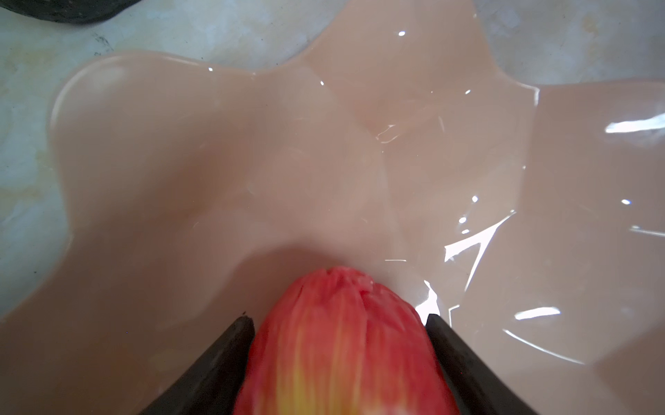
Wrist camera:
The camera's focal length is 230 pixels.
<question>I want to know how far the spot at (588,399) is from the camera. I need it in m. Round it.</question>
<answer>The camera is 0.10 m from the spot at (588,399).</answer>
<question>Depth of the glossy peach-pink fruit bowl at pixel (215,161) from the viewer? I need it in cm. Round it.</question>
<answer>Approximately 8 cm.</answer>
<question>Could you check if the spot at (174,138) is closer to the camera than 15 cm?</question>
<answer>yes</answer>
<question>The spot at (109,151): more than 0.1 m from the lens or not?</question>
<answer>no</answer>
